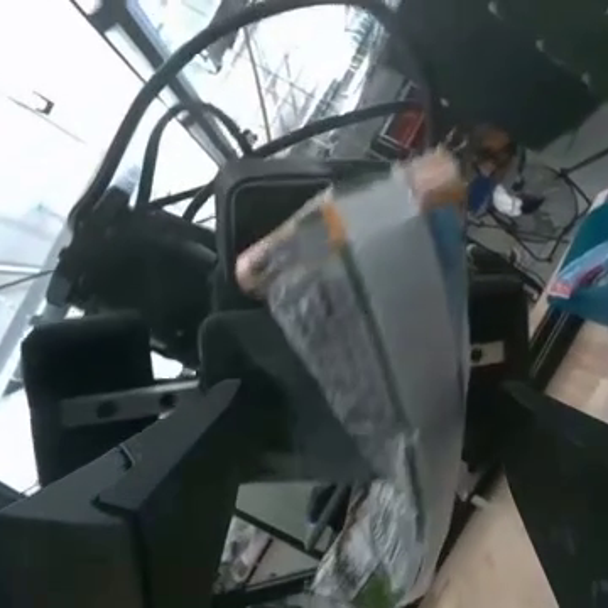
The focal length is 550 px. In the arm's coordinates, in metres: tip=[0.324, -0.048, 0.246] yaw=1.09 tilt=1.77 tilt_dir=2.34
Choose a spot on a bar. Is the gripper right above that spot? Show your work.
Bar: pixel (367, 321)
Going straight down, the gripper lands at: (402, 418)
Error right in the image: about 0.013 m, ignoring height (the point only appears left of the landing spot because of the viewpoint)
Error up in the image: about -0.007 m, ignoring height (the point only appears above the landing spot because of the viewpoint)
Image right, in the arm's axes = (cos(yaw), sin(yaw)) = (cos(1.09), sin(1.09)) = (0.462, 0.887)
Image up, in the arm's axes = (-sin(yaw), cos(yaw)) = (-0.887, 0.462)
Move = error right * image right + error up * image up = 0.013 * (0.462, 0.887) + (-0.007) * (-0.887, 0.462) = (0.012, 0.008) m
Goal = tip + move = (0.324, -0.048) + (0.012, 0.008) = (0.336, -0.040) m
Distance to move = sqrt(0.012^2 + 0.008^2) = 0.014 m
Lined up (within 0.02 m)? 0.014 < 0.02, so yes
